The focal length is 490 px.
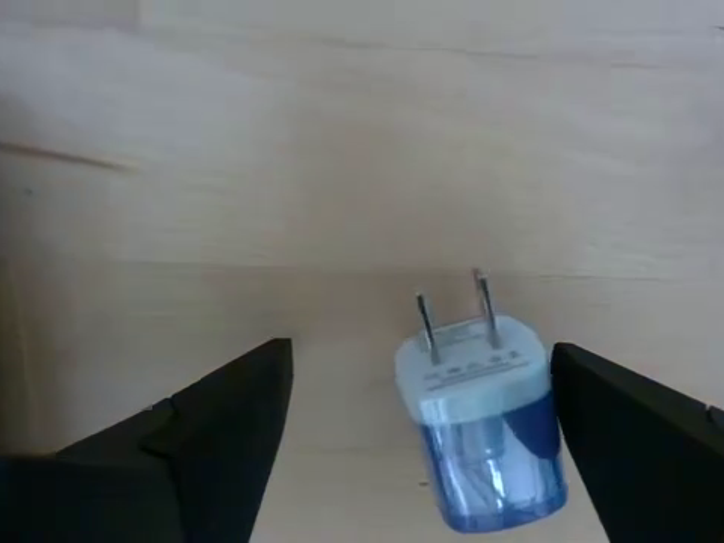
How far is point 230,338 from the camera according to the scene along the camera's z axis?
114mm

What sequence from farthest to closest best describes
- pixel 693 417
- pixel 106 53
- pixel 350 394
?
1. pixel 350 394
2. pixel 106 53
3. pixel 693 417

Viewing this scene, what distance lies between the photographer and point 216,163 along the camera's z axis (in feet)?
0.34

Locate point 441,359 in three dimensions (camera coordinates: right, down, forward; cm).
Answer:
(1.6, 1.8, 9.9)

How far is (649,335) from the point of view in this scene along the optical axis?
0.394 feet

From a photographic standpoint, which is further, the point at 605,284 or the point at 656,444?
the point at 605,284

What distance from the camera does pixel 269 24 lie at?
3.87 inches

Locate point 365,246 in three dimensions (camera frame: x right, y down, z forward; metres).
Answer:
(0.001, -0.006, 0.111)

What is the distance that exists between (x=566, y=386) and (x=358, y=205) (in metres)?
0.06

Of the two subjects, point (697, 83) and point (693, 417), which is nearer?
point (693, 417)

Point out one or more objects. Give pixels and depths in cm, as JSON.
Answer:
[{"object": "lavender-blue plug", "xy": [480, 426], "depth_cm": 9.0}]

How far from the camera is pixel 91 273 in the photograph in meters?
0.11

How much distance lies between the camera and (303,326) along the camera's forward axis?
11.5 centimetres

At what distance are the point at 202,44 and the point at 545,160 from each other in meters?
0.08

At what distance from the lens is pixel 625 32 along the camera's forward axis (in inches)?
4.02

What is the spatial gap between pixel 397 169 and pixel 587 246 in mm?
49

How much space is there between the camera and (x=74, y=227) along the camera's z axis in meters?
0.11
